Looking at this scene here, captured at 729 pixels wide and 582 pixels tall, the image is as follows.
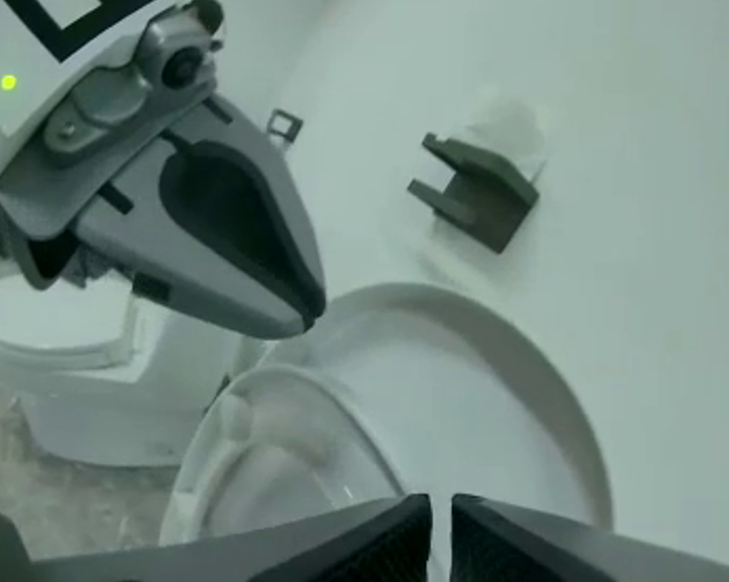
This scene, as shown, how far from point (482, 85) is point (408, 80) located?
0.261 m

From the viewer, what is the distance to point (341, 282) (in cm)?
72.1

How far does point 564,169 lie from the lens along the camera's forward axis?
35.0cm

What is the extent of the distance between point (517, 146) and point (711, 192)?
243 millimetres

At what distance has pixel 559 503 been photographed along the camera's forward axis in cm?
13.9

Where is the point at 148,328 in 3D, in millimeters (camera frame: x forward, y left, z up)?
(797, 576, -84)

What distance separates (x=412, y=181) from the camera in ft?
1.532

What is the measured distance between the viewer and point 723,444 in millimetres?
147

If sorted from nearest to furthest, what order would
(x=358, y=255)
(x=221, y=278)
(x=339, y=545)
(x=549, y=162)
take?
1. (x=339, y=545)
2. (x=221, y=278)
3. (x=549, y=162)
4. (x=358, y=255)

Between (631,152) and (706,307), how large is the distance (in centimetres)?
20.4

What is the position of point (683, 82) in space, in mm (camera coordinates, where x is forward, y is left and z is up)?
(230, -360, 276)

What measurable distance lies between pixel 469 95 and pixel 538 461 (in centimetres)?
60.1

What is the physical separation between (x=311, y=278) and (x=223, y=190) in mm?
61

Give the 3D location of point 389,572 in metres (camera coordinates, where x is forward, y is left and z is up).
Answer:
(0.067, -0.003, -0.076)

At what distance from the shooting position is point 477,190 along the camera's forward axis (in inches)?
17.19

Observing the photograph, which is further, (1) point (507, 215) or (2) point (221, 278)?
(1) point (507, 215)

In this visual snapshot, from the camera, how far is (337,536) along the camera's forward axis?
0.068 m

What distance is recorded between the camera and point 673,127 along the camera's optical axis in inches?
9.45

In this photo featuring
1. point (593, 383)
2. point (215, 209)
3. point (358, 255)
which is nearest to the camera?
point (215, 209)

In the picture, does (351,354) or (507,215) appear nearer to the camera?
(351,354)

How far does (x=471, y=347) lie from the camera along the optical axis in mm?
211

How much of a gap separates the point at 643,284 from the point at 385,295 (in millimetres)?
268

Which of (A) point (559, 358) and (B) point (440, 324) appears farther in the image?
(A) point (559, 358)
